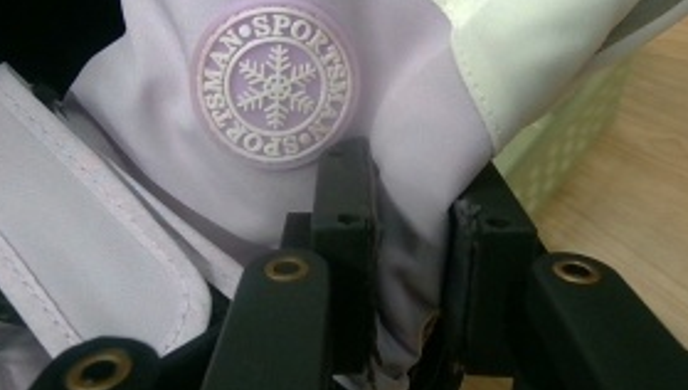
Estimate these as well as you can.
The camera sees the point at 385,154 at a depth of 93 millimetres.
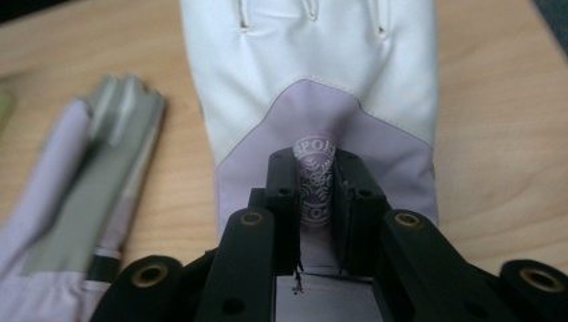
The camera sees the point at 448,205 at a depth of 163 millimetres.
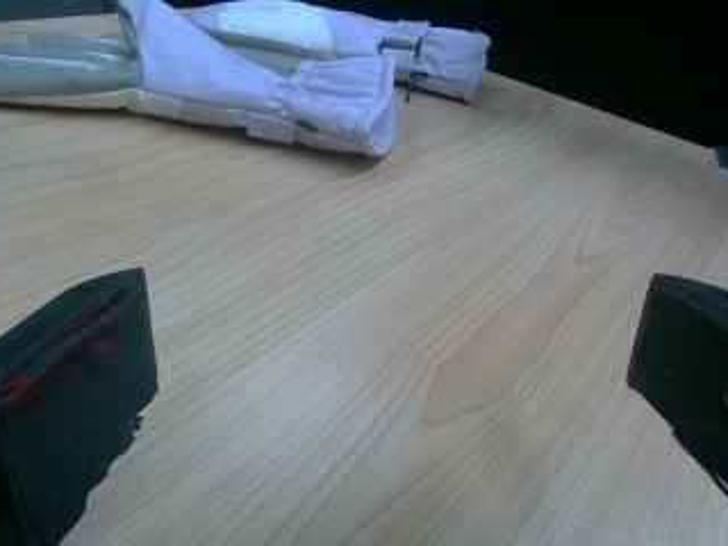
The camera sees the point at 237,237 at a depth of 212 millimetres.
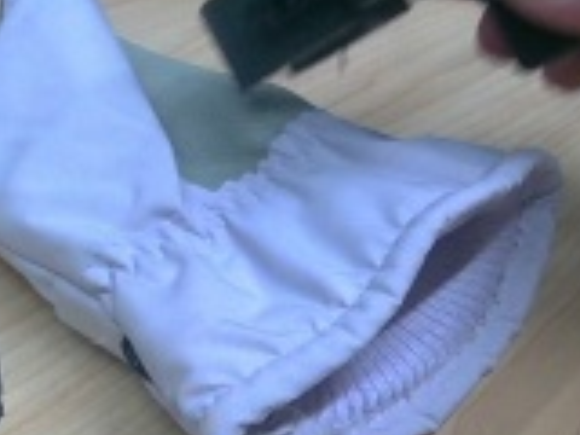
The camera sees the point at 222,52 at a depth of 192 millimetres.
